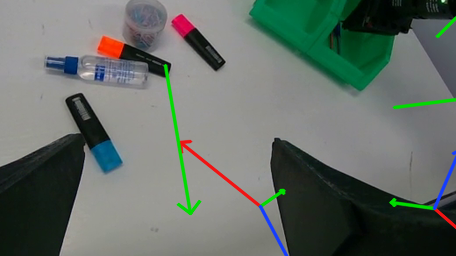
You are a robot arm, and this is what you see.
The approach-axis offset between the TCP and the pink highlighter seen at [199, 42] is 12.9 in.
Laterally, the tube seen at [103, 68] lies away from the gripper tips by 4.2 in left.
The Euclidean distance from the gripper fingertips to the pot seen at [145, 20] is 13.6 in.
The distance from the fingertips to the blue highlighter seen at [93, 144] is 11.0 in.
